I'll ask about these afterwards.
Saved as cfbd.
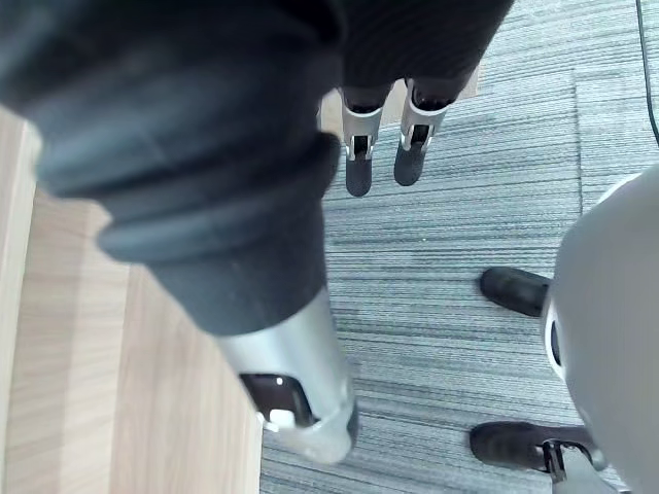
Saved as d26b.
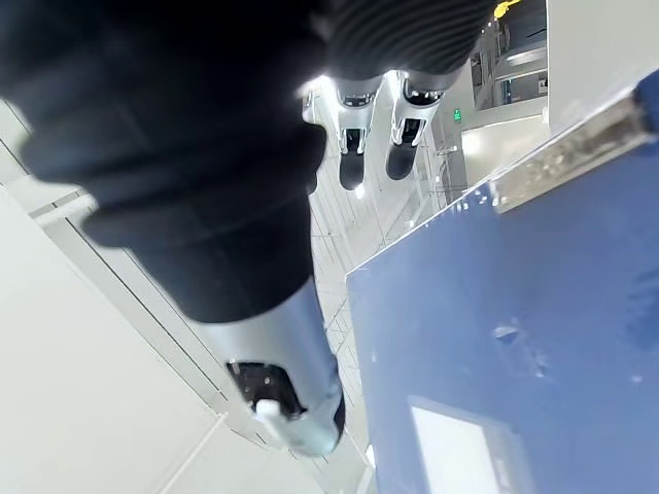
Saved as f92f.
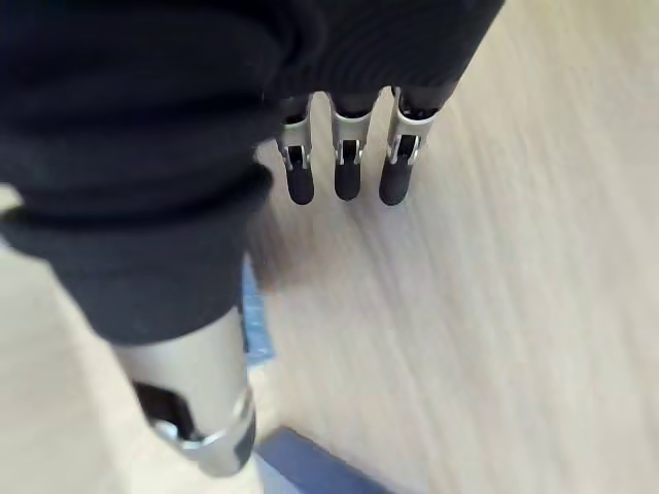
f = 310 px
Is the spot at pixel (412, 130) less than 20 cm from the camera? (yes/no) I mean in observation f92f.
yes

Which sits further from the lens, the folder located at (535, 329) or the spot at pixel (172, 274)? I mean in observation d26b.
The folder located at (535, 329), by depth.

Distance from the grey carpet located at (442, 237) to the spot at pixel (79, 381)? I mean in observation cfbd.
About 80.5 cm.

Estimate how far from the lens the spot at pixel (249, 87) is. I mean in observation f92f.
Somewhere near 5.1 cm.

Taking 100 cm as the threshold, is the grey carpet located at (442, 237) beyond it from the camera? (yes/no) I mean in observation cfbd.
no

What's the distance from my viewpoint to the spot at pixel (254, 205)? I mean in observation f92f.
Roughly 6.1 cm.

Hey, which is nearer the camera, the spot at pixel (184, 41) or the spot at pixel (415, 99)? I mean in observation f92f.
Closer: the spot at pixel (184, 41)

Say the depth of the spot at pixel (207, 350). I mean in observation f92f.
Roughly 6.9 cm.

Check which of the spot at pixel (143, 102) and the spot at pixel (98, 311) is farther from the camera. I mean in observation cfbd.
The spot at pixel (98, 311) is deeper.

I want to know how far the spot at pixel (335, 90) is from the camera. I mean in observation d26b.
Estimated at 13.9 cm.

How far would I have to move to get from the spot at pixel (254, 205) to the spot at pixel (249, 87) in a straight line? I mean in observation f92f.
approx 2.0 cm

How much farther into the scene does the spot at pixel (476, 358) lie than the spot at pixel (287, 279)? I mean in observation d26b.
Approximately 3.5 cm.

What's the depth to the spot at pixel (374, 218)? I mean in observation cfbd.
It's 64.1 cm away.

